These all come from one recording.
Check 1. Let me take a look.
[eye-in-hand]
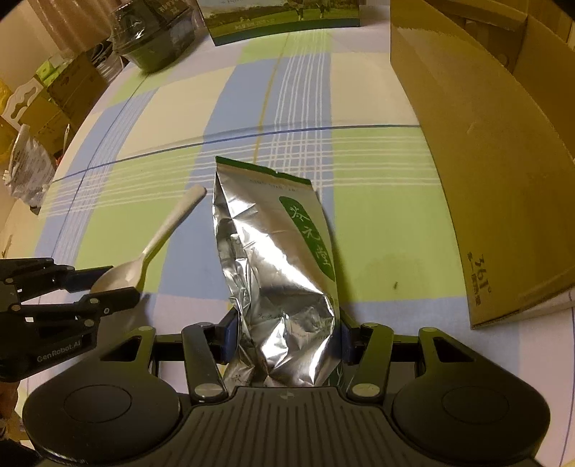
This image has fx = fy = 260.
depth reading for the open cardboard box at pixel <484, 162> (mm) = 120
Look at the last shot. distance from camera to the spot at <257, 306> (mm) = 121
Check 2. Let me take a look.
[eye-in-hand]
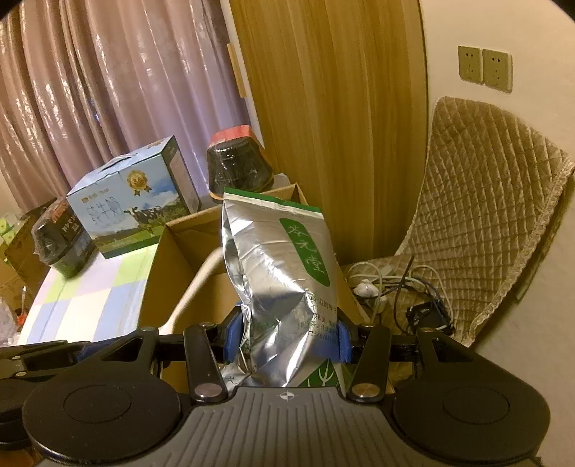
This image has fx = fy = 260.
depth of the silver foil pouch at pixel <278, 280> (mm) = 122
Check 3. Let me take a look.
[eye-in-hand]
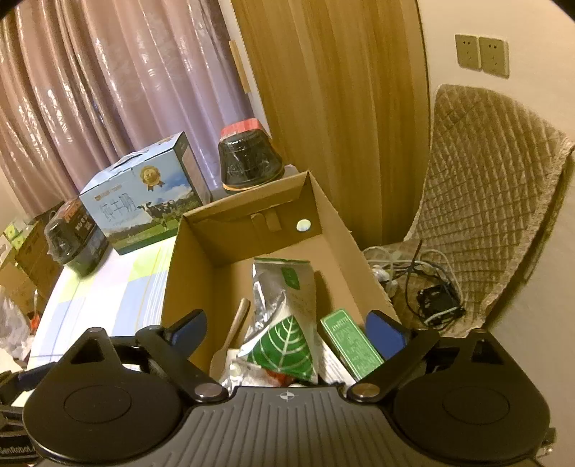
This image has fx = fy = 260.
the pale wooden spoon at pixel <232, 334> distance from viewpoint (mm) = 366
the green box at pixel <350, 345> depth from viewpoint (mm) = 266
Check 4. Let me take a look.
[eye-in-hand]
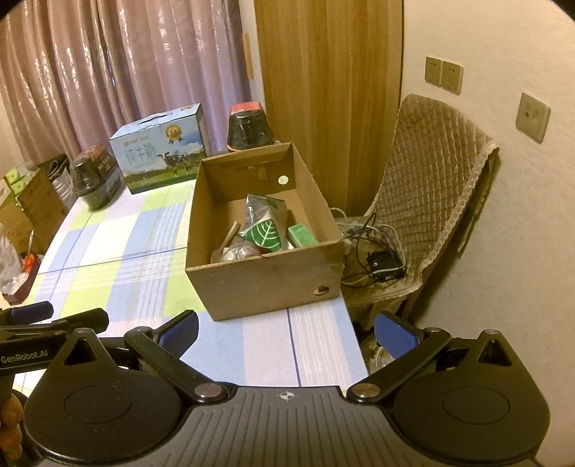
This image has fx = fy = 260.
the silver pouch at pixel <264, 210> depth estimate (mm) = 482
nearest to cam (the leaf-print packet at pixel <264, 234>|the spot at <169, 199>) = leaf-print packet at pixel <264, 234>
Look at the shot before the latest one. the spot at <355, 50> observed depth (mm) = 547
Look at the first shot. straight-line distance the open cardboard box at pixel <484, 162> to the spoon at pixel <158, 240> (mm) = 270
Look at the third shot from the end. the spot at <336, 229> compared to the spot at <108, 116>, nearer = spot at <336, 229>
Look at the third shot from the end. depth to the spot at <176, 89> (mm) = 1158
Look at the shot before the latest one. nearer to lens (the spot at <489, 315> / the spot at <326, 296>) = spot at <326, 296>
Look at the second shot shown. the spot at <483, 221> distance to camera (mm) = 495
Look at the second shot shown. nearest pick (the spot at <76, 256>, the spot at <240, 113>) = spot at <76, 256>
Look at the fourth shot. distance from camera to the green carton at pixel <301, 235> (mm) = 472
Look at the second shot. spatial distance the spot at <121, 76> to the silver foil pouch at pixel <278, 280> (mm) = 1591
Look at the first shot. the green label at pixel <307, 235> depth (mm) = 141
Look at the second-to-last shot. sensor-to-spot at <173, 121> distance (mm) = 1295
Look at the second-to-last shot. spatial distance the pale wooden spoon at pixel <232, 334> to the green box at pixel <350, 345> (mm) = 177
